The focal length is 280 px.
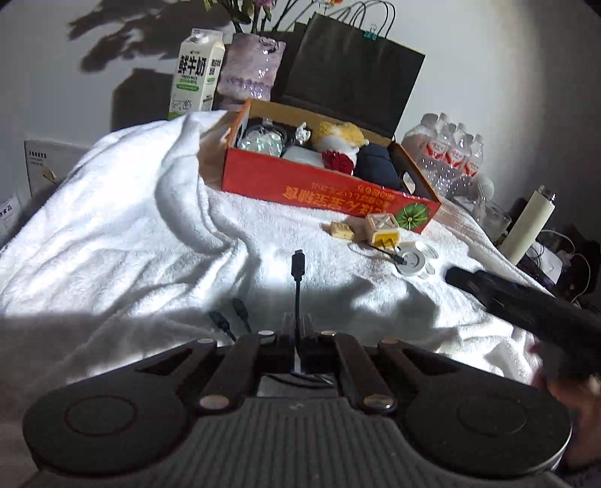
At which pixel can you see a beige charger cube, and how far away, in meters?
(381,225), 0.349 meters

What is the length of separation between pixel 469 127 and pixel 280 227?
2.022ft

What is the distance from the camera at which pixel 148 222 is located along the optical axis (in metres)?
0.270

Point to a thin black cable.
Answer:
(298, 289)

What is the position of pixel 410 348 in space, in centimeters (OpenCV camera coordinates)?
(3.7, 3.2, 8.4)

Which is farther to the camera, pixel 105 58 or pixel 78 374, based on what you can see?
pixel 105 58

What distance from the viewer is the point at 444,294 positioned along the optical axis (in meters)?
0.312

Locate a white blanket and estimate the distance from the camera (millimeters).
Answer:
(131,232), 249 millimeters

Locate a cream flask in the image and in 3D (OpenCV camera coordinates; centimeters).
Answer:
(527, 225), at (50.6, -5.8, 46.5)

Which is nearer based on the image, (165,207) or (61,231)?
(61,231)

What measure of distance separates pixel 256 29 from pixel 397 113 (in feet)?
1.091

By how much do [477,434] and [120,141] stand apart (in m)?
0.404

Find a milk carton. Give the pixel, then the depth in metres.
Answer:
(195, 71), 0.420 metres

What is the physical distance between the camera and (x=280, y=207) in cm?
36.8

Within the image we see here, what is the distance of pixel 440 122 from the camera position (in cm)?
58.9

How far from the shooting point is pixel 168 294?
187mm

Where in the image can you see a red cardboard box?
(319, 186)

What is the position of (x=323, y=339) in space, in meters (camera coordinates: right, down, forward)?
(0.010, 0.033, 0.103)

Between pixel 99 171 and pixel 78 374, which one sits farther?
pixel 99 171

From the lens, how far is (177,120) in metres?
0.362

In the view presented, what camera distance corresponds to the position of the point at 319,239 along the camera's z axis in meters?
0.339

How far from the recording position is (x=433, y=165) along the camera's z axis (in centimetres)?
64.0

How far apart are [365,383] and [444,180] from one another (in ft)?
2.444
